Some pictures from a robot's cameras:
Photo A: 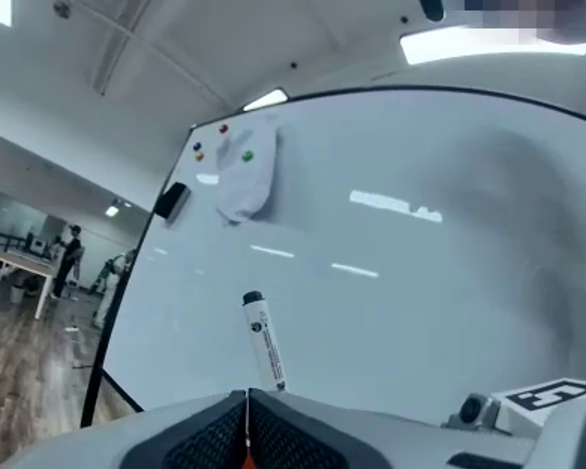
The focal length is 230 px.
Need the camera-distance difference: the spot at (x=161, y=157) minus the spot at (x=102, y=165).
Looks like 27.7 in.
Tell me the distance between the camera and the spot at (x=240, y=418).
Roughly 3.1 in.
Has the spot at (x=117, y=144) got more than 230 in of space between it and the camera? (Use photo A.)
no
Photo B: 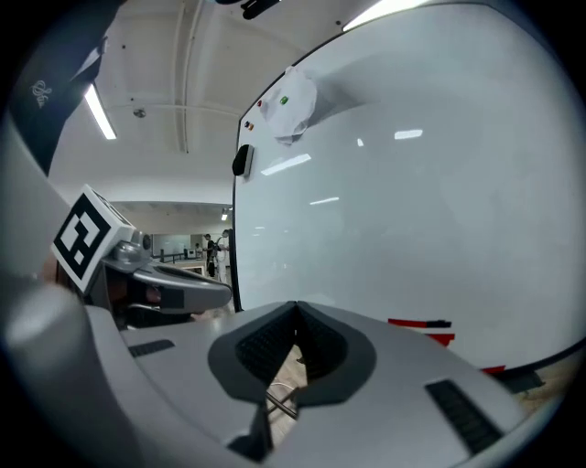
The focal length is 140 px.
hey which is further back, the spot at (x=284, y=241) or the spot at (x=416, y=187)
The spot at (x=284, y=241) is deeper.
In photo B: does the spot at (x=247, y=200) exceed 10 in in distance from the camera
yes
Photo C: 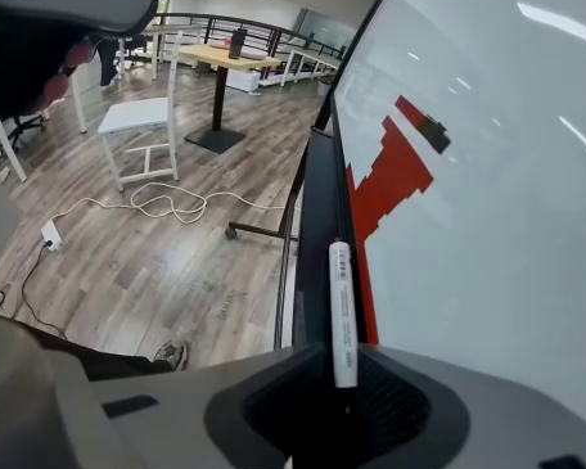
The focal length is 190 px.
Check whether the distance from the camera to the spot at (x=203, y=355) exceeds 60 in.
no
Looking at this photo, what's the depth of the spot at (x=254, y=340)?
Somewhere near 33.1 in.
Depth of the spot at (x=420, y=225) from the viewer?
Looks like 3.8 in.
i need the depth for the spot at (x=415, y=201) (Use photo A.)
About 15.7 in from the camera.
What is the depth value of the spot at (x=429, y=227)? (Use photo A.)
The spot at (x=429, y=227) sits about 14.7 in away.
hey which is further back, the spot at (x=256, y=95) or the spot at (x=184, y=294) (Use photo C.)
The spot at (x=256, y=95) is farther.
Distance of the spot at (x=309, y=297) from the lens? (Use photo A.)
Approximately 14.9 in.
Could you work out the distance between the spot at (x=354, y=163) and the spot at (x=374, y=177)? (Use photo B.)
Roughly 1.8 in.
